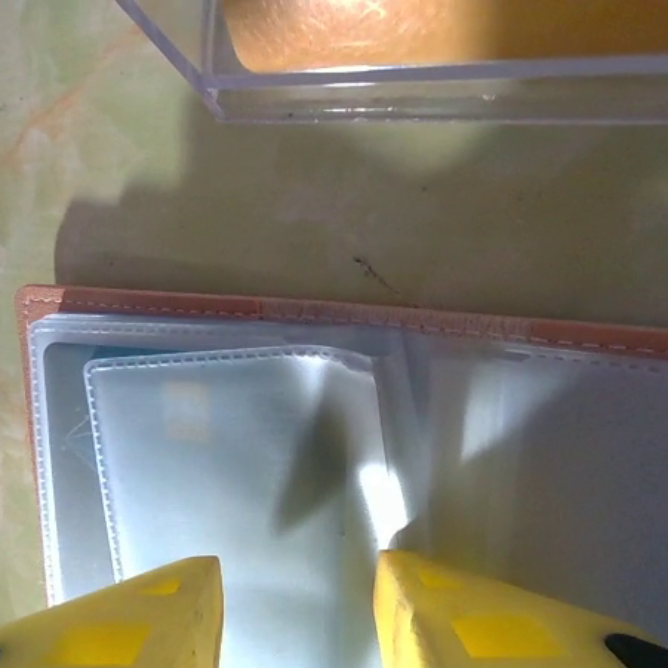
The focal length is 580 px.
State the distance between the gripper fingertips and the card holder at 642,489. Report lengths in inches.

approx. 2.0 in

